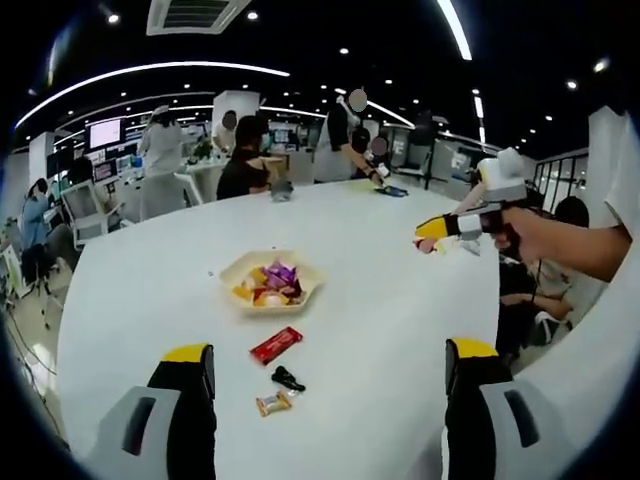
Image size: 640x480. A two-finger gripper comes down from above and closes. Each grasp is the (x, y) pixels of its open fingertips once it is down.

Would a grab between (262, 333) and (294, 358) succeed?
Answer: Yes

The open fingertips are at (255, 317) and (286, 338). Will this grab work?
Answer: No

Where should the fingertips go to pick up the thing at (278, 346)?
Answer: [[266, 336], [288, 354]]

